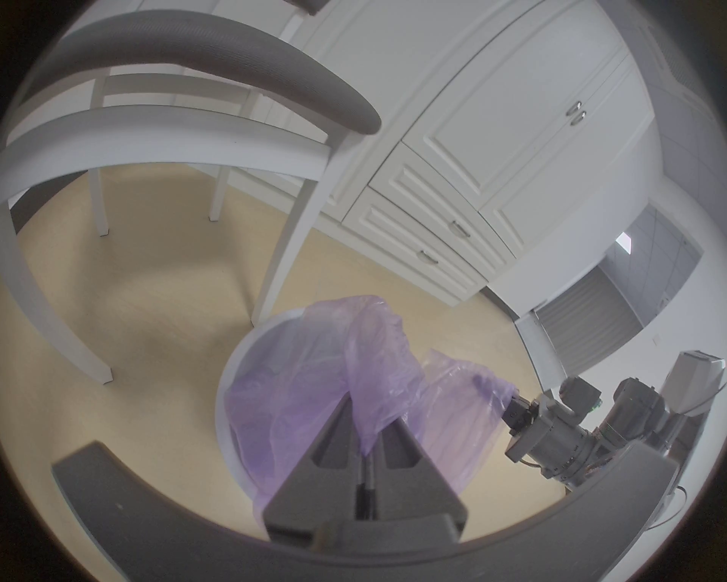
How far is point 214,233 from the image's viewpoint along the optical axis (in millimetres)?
465

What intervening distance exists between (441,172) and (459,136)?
13.5cm

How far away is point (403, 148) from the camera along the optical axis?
52.9 centimetres

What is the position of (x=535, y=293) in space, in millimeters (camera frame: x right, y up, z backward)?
(1916, -12, -1747)

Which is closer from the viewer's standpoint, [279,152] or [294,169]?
[279,152]

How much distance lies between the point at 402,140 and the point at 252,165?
1.864ft

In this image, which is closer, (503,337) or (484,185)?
(484,185)

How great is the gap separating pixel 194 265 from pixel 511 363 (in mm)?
1876

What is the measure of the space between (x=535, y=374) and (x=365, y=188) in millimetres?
2409

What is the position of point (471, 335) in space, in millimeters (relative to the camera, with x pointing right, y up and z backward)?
(643, -257, -1055)

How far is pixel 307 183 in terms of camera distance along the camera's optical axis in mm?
204

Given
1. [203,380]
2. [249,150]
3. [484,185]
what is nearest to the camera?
[249,150]

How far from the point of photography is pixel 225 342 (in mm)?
341

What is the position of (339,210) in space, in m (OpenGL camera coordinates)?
(-0.086, 0.305, -0.697)

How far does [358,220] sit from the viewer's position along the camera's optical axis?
0.73 m

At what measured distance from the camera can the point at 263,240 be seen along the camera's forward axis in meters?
0.57

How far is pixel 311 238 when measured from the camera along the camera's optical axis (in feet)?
2.36

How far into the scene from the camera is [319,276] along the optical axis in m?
0.62

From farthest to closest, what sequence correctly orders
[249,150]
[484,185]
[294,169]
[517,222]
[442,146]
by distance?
[517,222] > [484,185] > [442,146] > [294,169] > [249,150]

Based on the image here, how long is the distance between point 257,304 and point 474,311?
1419 millimetres

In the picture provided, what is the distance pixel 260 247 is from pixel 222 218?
0.549ft

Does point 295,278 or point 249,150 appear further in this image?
point 295,278

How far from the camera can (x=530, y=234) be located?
0.71 m
